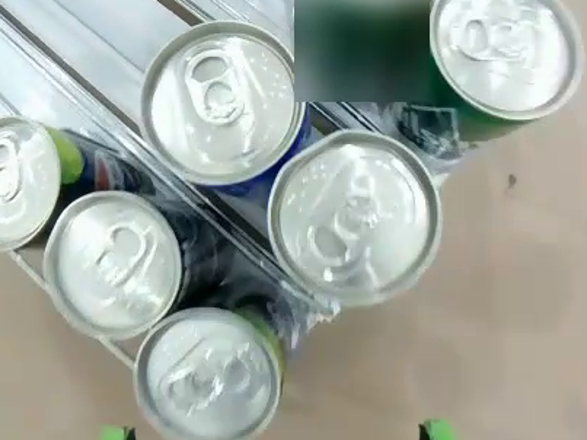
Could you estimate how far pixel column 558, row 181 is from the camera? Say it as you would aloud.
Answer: Twenty-nine centimetres
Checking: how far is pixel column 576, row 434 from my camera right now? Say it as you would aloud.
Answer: Twenty-nine centimetres
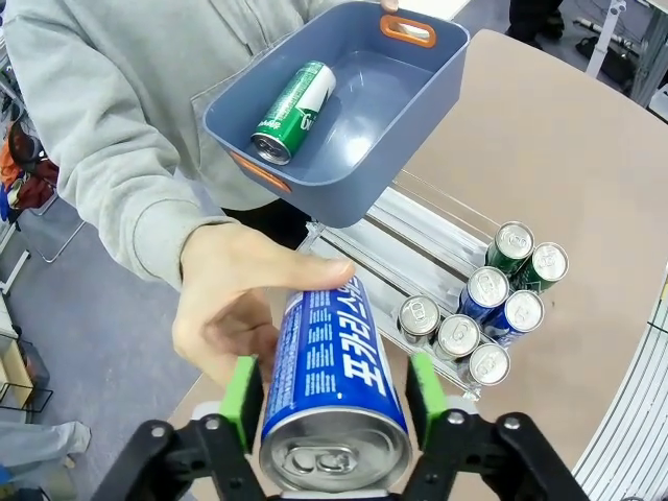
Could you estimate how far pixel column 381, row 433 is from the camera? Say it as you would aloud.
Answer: Ten centimetres
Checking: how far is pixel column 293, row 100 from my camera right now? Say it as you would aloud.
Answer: Forty centimetres
